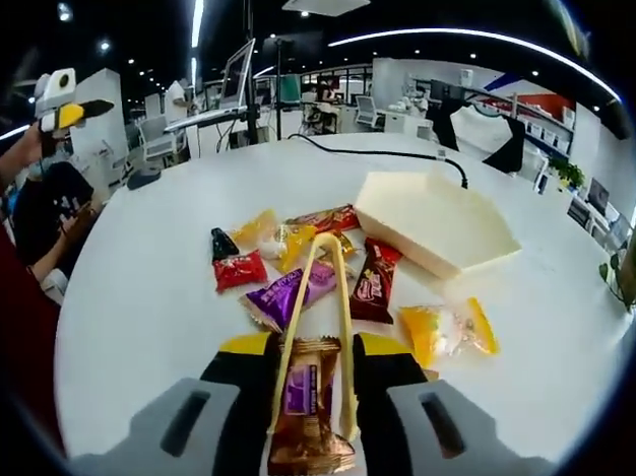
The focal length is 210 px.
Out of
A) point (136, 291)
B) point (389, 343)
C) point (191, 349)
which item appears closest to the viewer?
point (389, 343)

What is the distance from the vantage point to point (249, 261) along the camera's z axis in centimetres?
17.1

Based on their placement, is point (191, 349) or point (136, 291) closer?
point (191, 349)

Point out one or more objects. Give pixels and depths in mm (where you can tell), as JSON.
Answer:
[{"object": "purple packet", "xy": [287, 295], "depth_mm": 136}, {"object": "dark brown chocolate packet", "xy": [373, 285], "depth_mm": 150}, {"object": "orange-yellow packet", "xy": [446, 331], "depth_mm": 109}, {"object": "black cable", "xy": [383, 154]}, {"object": "pale container", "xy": [440, 221], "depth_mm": 237}, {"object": "brown-and-purple wrapped bar", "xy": [305, 417], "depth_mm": 73}]

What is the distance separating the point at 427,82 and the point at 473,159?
509.0cm

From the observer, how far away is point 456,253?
0.605 ft

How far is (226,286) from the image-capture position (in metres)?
0.157

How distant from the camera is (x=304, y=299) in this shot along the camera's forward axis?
14.5 cm

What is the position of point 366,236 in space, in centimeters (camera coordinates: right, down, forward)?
(4.9, -0.1, 21.4)

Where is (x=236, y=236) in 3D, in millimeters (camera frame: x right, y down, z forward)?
(-83, -1, 207)

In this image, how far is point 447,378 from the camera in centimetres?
9.7

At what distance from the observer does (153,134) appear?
1801mm

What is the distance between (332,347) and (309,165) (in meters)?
0.360

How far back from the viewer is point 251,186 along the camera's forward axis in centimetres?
32.1

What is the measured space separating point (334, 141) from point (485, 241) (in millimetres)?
536

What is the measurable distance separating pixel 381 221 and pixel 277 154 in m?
0.378

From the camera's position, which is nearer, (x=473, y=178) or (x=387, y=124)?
(x=473, y=178)

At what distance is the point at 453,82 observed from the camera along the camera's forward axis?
316.9cm
